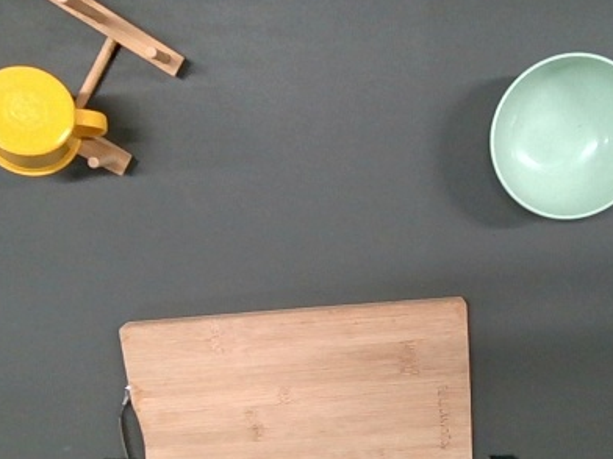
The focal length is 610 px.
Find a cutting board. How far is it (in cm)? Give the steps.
Pixel: (311, 420)
Edge pixels: (143, 432), (469, 409)
Apparent size = √((469 - 143)² + (432 - 409)²) = 327 px
Real size ≈ 32.3 cm
Depth = focal length × real size / apparent size = 610 × 32.3 / 327 = 60.3 cm
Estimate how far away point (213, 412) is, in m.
0.59
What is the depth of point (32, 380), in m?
0.60
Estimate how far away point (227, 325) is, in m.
0.57
